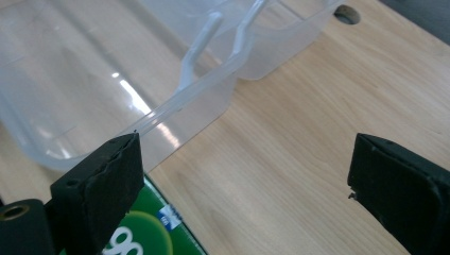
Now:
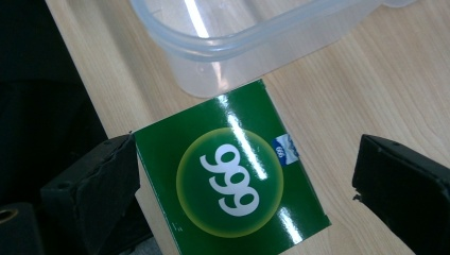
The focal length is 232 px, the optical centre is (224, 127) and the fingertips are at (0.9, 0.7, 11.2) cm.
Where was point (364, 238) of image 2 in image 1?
out of view
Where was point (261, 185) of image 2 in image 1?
[154, 252]
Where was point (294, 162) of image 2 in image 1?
[177, 225]
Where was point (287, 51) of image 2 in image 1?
[185, 129]
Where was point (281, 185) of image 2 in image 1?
[171, 248]
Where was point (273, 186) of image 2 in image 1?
[164, 251]
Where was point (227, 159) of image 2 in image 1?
[121, 240]
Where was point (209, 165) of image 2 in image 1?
[106, 250]
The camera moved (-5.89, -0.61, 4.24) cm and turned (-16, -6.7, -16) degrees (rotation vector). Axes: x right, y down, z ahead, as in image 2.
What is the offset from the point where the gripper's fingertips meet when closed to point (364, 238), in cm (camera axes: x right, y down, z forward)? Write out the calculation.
In image 1: out of view, so can't triangulate
Depth ≈ 19.3 cm
Right of the camera ≈ 11.8 cm
Down from the camera ≈ 9.4 cm
From the fingertips = (right, down, depth) − fingertips = (11.8, 9.4, 19.3) − (0.9, 0.7, 11.2) = (10.9, 8.7, 8.1) cm
Would the fingertips close on that exact spot? no
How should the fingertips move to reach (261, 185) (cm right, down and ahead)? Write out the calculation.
In image 1: (154, 252)
Lens distortion: small
Corrected for the turn = (154, 252) rotated by (16, 6.7, 16) degrees = (168, 159)
Shift in x = 168 − 261 = -93 px
Pixels from centre = 168 − 224 = -56 px
Depth = (focal length × move right − pixels from centre × move ahead) / shift = (232 × (-5.89) − (-56) × 4.24) / (-93) = (-1366.48 − (-237.44)) / (-93) = -1129.04 / (-93) = 12.1 cm
Right of the camera = (x − centre x) × depth / focal length = (261 − 224) × 12.1 / 232 = 1.9 cm
Down from the camera = (y − centre y) × depth / focal length = (185 − 127) × 12.1 / 232 = 3.0 cm
From the fingertips = (right, down, depth) − fingertips = (1.9, 3.0, 12.1) − (0.9, 0.7, 11.2) = (1.0, 2.3, 0.9) cm
Would the fingertips close on that exact spot? no
